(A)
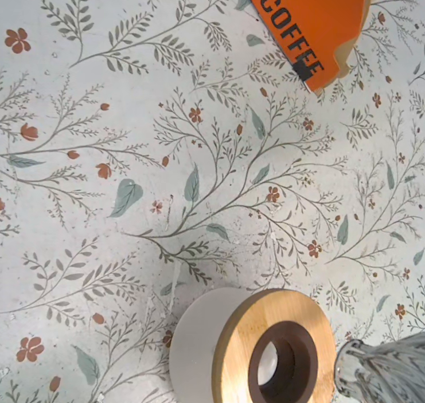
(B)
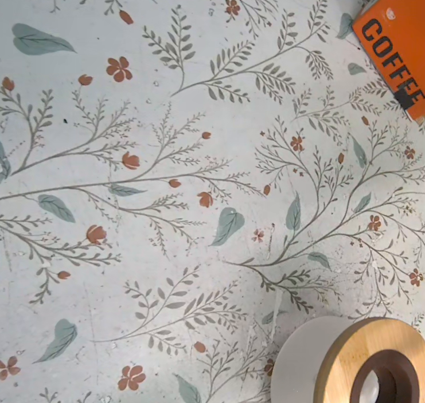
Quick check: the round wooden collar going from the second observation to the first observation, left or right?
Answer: Left.
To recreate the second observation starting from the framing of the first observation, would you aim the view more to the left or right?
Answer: Left.
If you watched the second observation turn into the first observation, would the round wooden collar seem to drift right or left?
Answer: Left.
